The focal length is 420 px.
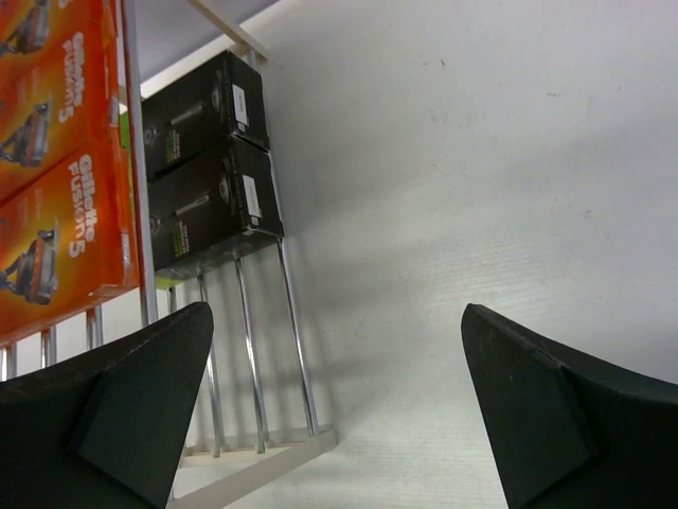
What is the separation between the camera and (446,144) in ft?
1.233

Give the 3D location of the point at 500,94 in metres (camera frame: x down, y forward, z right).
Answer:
(-0.137, 0.359, 0.142)

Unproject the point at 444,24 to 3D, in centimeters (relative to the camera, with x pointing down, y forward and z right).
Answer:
(-21.6, 39.3, 10.2)

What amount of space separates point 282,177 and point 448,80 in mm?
197

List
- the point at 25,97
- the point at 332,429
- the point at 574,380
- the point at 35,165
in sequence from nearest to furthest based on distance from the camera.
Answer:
the point at 574,380, the point at 35,165, the point at 25,97, the point at 332,429

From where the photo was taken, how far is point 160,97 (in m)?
0.448

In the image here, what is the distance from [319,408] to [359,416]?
0.141ft

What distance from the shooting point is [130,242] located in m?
0.241

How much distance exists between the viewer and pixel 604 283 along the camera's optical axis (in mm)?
302

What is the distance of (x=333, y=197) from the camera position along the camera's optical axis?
0.426 meters

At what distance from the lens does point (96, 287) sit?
0.793 ft

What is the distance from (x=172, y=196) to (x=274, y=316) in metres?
0.161

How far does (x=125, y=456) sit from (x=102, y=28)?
304 mm

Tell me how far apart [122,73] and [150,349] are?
294mm

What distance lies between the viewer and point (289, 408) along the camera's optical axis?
417 millimetres

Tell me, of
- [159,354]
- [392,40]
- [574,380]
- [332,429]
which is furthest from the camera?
[392,40]

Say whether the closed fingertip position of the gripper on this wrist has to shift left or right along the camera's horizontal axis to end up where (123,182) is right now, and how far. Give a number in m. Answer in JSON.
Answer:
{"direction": "left", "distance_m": 0.130}

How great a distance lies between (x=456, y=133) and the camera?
0.373m

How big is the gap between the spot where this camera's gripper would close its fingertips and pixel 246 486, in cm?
19.8

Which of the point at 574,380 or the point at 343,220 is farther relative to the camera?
the point at 343,220

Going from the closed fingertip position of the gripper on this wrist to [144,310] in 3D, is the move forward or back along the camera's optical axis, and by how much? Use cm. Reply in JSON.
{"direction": "forward", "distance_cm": 10.9}

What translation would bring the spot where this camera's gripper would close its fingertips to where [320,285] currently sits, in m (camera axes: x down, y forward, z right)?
(0.014, 0.270, -0.013)

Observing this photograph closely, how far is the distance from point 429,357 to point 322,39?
355 millimetres

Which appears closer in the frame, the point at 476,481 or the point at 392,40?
the point at 476,481

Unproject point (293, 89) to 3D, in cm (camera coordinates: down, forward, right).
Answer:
(-18.5, 47.0, -4.8)

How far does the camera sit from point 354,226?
410mm

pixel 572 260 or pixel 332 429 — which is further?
pixel 332 429
